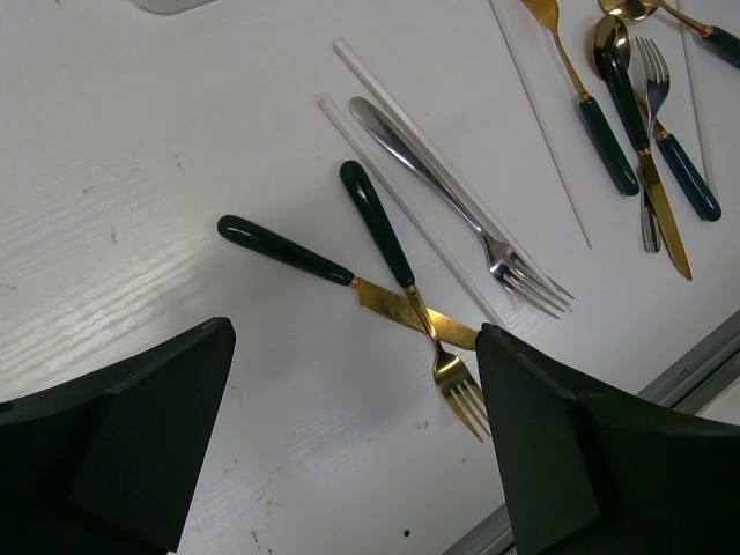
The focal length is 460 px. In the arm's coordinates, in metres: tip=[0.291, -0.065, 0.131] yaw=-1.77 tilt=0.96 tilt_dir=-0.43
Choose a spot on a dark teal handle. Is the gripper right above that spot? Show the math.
Dark teal handle: pixel (243, 231)
Going straight down, the gripper lands at: (295, 318)
Error right in the picture: about -0.031 m
Error up in the picture: about 0.048 m
Picture right, in the arm's axes = (cos(yaw), sin(yaw)) = (cos(-1.77), sin(-1.77)) = (-0.198, -0.980)
Picture up, in the arm's axes = (-sin(yaw), cos(yaw)) = (0.980, -0.198)
Move = error right * picture right + error up * picture up = -0.031 * (-0.198, -0.980) + 0.048 * (0.980, -0.198) = (0.053, 0.021) m
Goal = tip + move = (0.291, -0.065) + (0.053, 0.021) = (0.344, -0.044) m
Length of the move = sqrt(0.053^2 + 0.021^2) = 0.057 m
Lined up (within 0.02 m)? 0.057 >= 0.02, so no
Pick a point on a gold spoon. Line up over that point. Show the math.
Gold spoon: pixel (720, 39)
Going straight down, the gripper lands at: (295, 318)
Error right in the picture: about 0.336 m
Error up in the picture: about 0.222 m
Picture right, in the arm's axes = (cos(yaw), sin(yaw)) = (cos(-1.77), sin(-1.77)) = (-0.198, -0.980)
Picture up, in the arm's axes = (-sin(yaw), cos(yaw)) = (0.980, -0.198)
Move = error right * picture right + error up * picture up = 0.336 * (-0.198, -0.980) + 0.222 * (0.980, -0.198) = (0.151, -0.373) m
Goal = tip + move = (0.291, -0.065) + (0.151, -0.373) = (0.442, -0.438) m
Length of the move = sqrt(0.151^2 + (-0.373)^2) = 0.402 m
Lined up before moving (within 0.02 m)? 0.402 >= 0.02, so no
